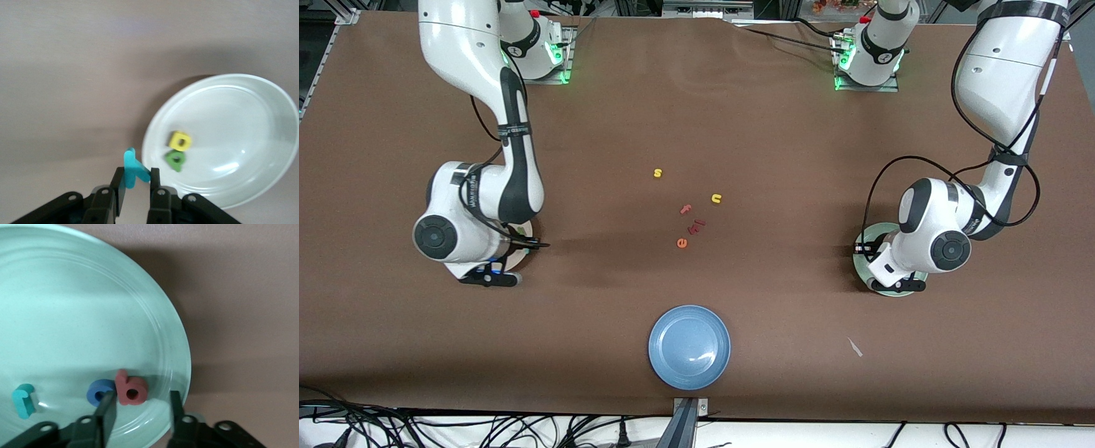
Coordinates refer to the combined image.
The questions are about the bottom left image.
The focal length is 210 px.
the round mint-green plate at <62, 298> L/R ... left
